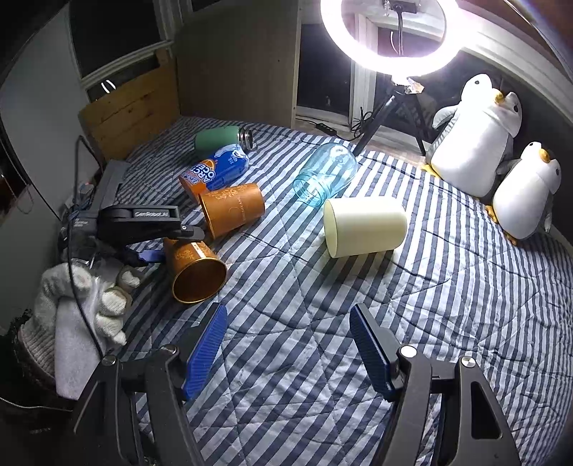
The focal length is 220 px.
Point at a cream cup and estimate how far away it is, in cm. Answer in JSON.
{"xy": [365, 227], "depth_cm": 24.3}
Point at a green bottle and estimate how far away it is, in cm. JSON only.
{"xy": [222, 140], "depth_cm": 42.0}
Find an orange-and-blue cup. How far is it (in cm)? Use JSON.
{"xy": [214, 172], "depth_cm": 35.3}
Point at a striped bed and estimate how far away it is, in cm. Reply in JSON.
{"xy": [322, 340], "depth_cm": 23.0}
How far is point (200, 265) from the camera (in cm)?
28.8
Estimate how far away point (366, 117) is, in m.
0.489
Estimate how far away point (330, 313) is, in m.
0.247
